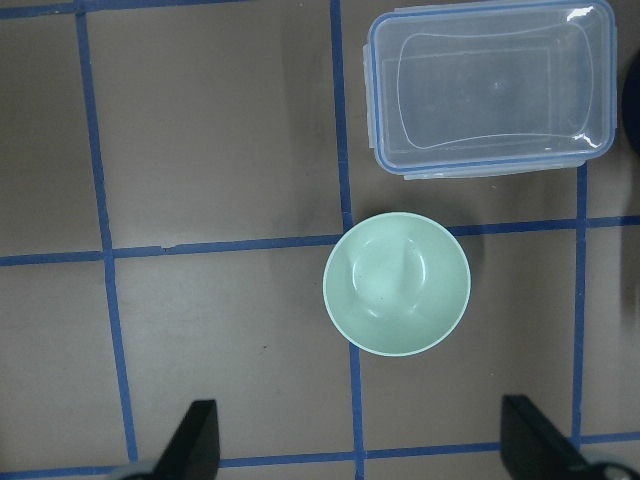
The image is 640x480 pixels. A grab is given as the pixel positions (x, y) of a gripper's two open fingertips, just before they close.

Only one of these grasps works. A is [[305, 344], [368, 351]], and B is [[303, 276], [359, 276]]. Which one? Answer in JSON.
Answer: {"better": "B", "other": "finger_hits_object"}

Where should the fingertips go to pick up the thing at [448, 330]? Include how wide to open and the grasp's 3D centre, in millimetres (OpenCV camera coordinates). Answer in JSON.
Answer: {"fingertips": [[387, 269], [473, 262]], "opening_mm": 83, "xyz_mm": [104, 25, 448]}

